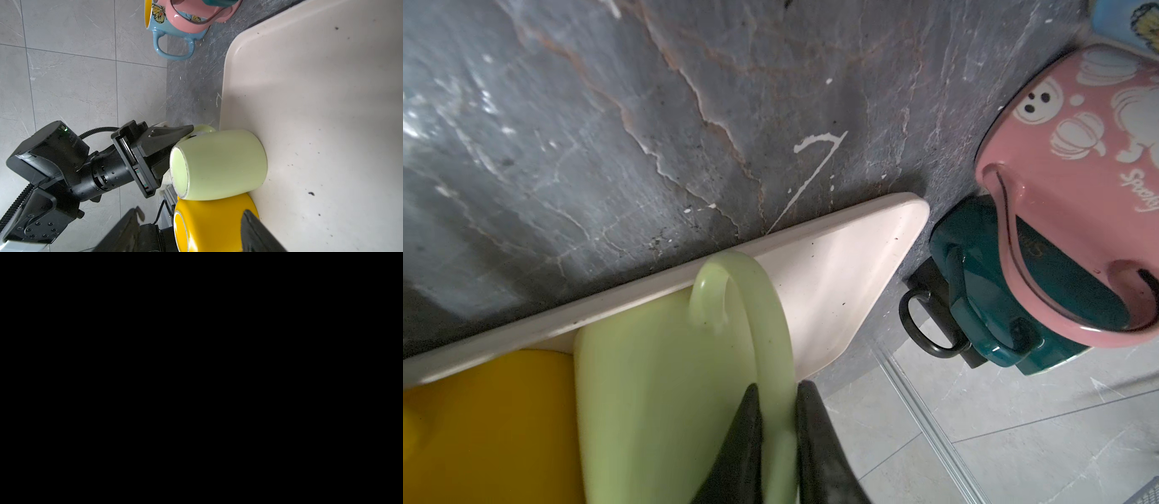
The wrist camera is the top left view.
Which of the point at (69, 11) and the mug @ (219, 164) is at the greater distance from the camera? point at (69, 11)
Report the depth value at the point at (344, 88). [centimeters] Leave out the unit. 13.3
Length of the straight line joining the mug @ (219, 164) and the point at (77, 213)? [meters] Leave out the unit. 0.214
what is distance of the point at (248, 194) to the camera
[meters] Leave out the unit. 0.228
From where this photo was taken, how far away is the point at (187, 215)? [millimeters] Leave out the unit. 183
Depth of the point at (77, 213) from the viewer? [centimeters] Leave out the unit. 20.5
